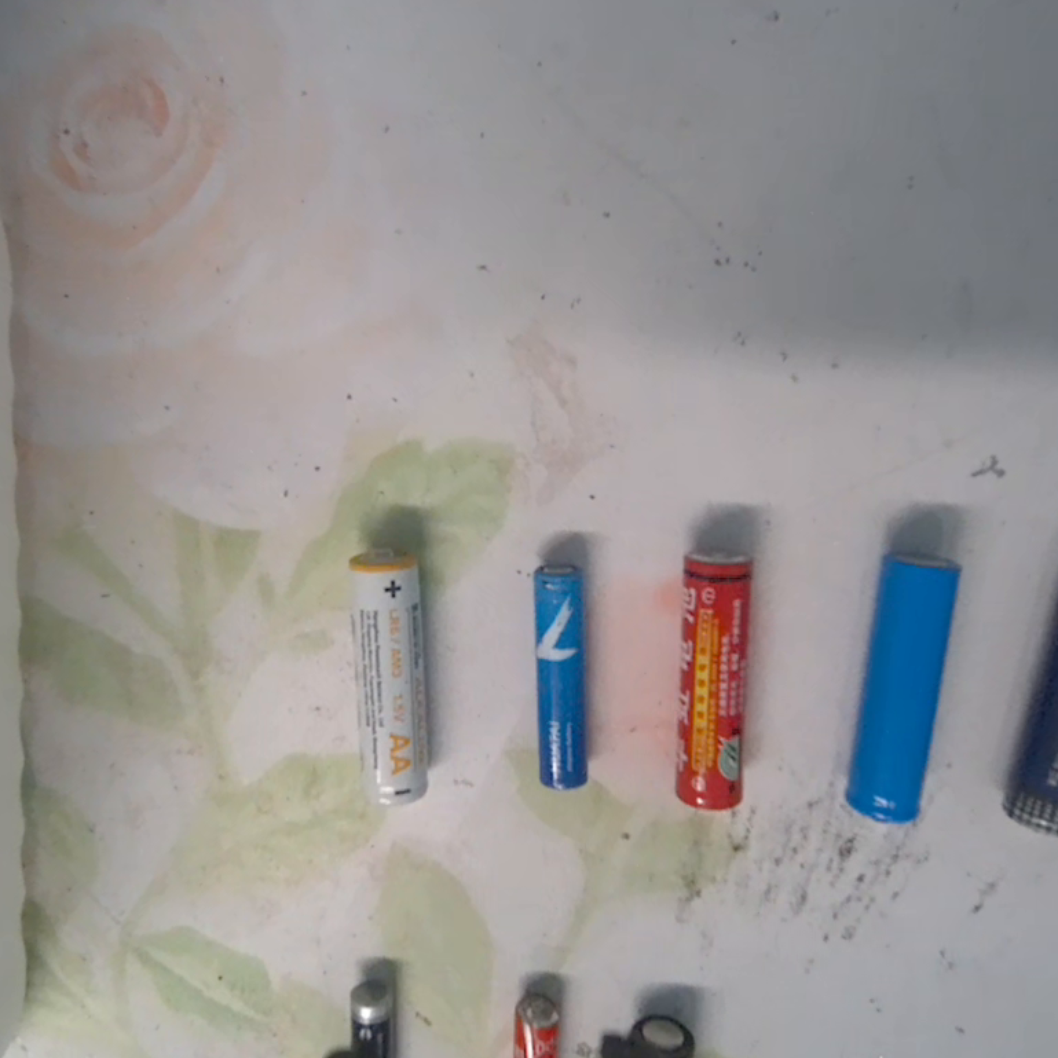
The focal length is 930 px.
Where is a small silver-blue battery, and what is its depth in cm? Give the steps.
Position in the image: (559, 584)
Endpoints: (558, 565), (563, 788)
Span in pixels = sqrt((563 - 558)^2 + (788 - 565)^2) = 223 px
Real span: about 4.3 cm
Distance from the camera = focal length * real span / span in pixels = 930 * 4.3 / 223 = 17.9 cm
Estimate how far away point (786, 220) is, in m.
0.176
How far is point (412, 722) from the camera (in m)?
0.192
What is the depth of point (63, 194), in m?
0.191
